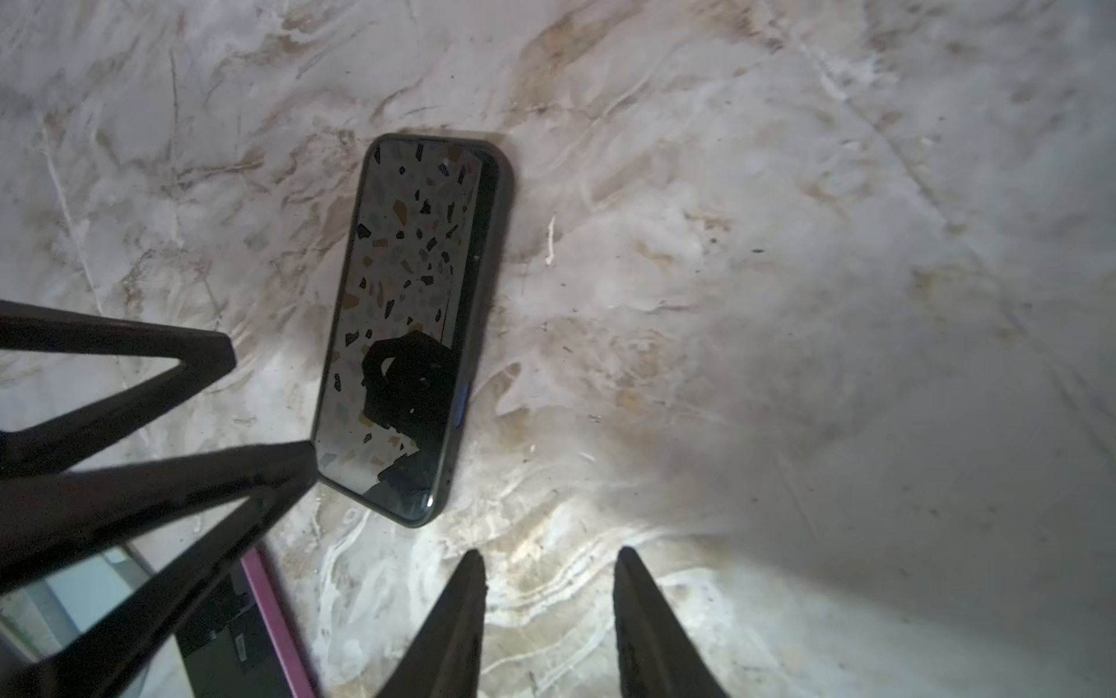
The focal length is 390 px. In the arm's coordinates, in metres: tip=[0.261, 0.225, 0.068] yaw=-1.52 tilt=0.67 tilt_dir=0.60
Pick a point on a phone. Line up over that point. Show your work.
Phone: pixel (432, 207)
Where the gripper would land: (602, 505)
Offset right in the picture ≈ -0.066 m
Offset up in the picture ≈ 0.111 m
Picture right, in the arm's axes = (cos(yaw), sin(yaw)) = (cos(-1.52), sin(-1.52)) = (0.051, -0.999)
Picture up, in the arm's axes = (-sin(yaw), cos(yaw)) = (0.999, 0.051)
Move = offset right × picture right + offset up × picture up = -0.066 × (0.051, -0.999) + 0.111 × (0.999, 0.051) = (0.108, 0.072) m
Goal = tip + move = (0.261, 0.225) + (0.108, 0.072) = (0.369, 0.297) m
Distance to move = √(0.108² + 0.072²) = 0.130 m
Lined up to begin with (within 0.02 m)? 0.130 ≥ 0.02, so no
